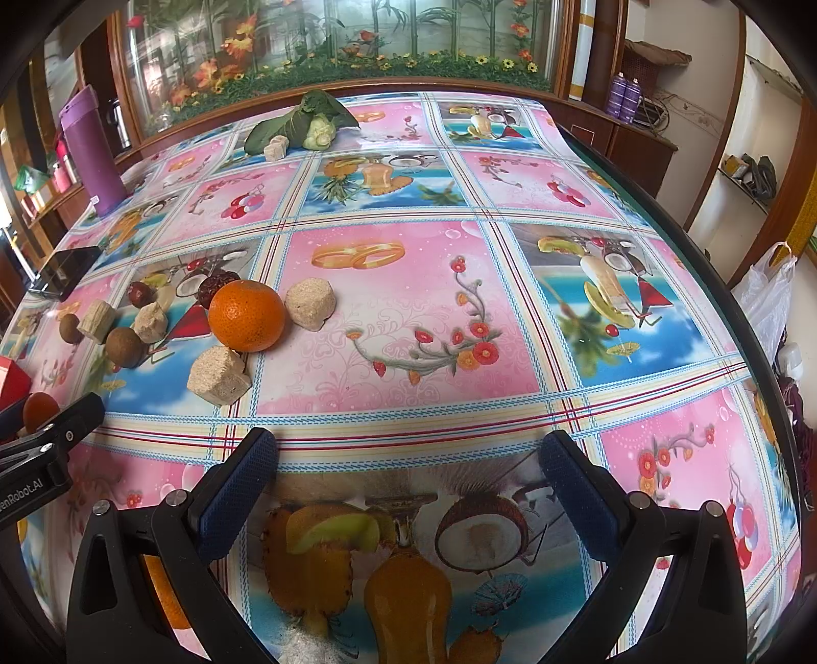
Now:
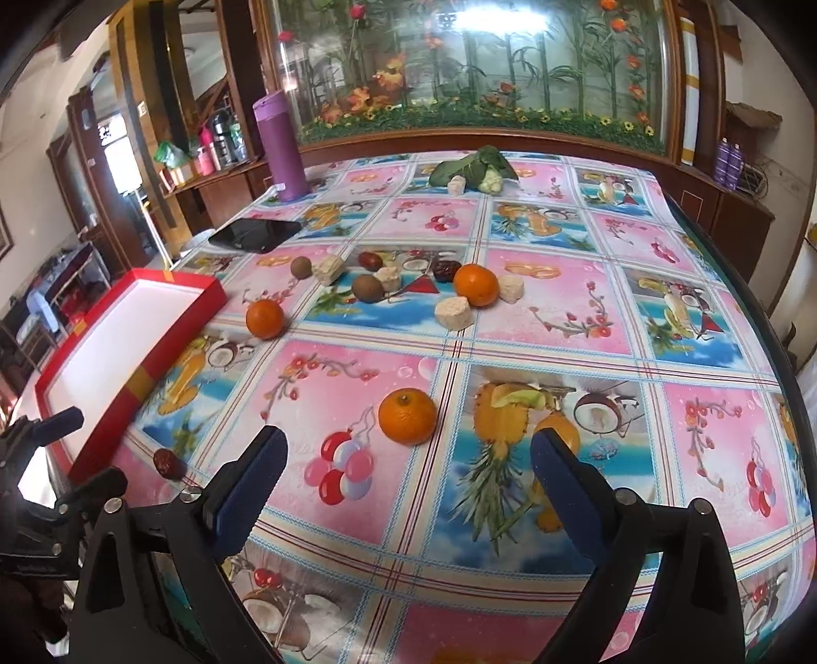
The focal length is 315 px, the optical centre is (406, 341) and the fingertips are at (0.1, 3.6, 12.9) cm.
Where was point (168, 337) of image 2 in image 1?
out of view
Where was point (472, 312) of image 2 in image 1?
[248, 365]
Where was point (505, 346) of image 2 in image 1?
[302, 426]
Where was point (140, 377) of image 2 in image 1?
out of view
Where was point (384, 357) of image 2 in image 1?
[146, 467]
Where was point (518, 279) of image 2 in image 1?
[323, 284]
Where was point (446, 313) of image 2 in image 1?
[199, 386]
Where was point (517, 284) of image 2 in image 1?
[317, 297]
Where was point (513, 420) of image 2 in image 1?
[328, 574]
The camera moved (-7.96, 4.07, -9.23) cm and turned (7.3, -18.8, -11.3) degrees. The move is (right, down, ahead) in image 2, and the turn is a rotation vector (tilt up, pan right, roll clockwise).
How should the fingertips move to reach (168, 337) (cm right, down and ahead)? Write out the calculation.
Match in image 1: out of view, so can't triangulate
Depth by eye ≈ 23.5 cm
Right of the camera ≈ -22.4 cm
Down from the camera ≈ -0.4 cm
From the fingertips = (right, down, depth) − fingertips = (-22.4, -0.4, 23.5) − (0.1, 3.6, 12.9) = (-22.5, -4.0, 10.6) cm
Between the fingers? no
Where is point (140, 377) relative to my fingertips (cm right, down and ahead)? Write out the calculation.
Match in image 1: out of view, so can't triangulate
Depth by eye ≈ 20.6 cm
Right of the camera ≈ -23.9 cm
Down from the camera ≈ 3.2 cm
From the fingertips = (right, down, depth) − fingertips = (-23.9, 3.2, 20.6) − (0.1, 3.6, 12.9) = (-24.0, -0.4, 7.7) cm
Between the fingers? no
